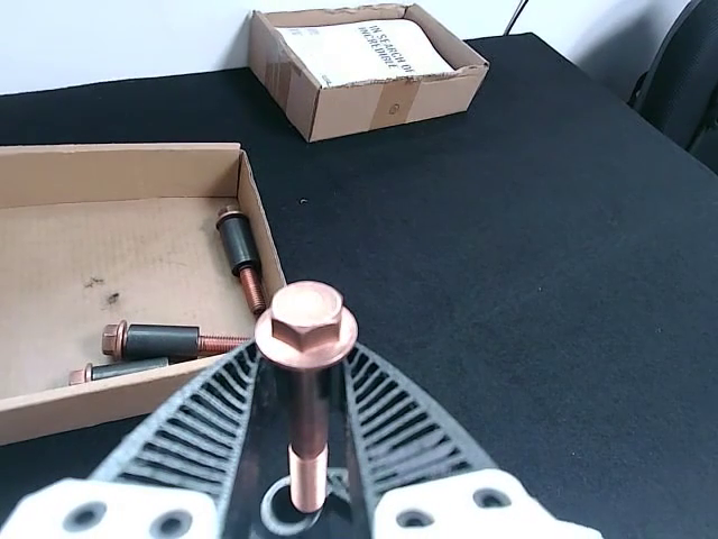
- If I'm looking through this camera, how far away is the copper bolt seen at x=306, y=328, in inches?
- Maybe 4.3 in.
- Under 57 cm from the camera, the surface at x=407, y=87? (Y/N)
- Y
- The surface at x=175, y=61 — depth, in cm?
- Its depth is about 42.7 cm.
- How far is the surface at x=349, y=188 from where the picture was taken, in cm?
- It's about 39.2 cm away.
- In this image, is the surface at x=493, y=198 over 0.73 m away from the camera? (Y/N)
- N
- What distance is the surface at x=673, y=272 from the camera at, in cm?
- Somewhere near 44.8 cm.
